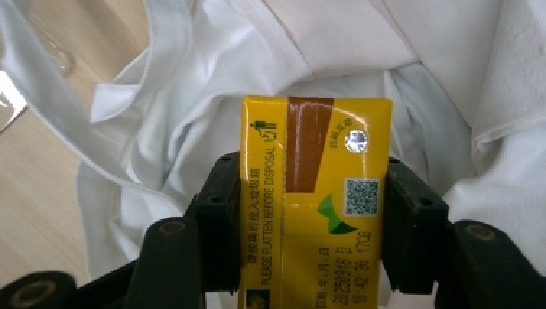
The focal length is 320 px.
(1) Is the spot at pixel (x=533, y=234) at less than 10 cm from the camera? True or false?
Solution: false
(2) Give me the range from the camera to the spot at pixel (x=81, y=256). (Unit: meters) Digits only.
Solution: 0.217
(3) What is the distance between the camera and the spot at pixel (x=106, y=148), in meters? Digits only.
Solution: 0.184
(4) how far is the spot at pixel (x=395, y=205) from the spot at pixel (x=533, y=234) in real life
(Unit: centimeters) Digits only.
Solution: 11.0
